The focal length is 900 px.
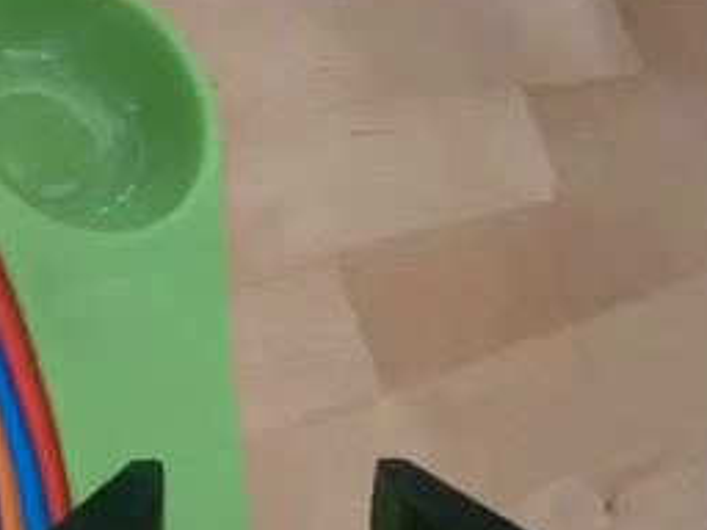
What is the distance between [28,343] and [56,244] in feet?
0.058

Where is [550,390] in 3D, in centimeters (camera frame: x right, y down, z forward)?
(6.9, 4.6, 34.1)

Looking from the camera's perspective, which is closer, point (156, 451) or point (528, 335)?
point (156, 451)

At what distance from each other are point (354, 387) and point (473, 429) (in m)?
0.051

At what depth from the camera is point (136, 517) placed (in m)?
0.084

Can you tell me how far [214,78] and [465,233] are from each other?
0.111 metres

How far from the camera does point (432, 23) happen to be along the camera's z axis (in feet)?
1.196

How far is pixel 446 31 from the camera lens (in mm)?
368

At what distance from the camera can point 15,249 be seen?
14.3 centimetres

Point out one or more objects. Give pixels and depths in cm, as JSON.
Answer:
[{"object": "green cup", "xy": [92, 136], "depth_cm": 17.1}]

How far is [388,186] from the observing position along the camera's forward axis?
31.8 centimetres

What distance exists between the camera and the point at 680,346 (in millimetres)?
408

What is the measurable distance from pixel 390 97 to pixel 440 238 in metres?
0.054

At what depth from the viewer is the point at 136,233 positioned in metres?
0.159

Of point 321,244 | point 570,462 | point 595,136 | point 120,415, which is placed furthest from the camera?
point 595,136

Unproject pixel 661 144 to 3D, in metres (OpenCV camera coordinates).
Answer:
(0.138, -0.054, 0.453)

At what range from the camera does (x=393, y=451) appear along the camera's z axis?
0.281 meters

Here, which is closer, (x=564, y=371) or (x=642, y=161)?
(x=564, y=371)
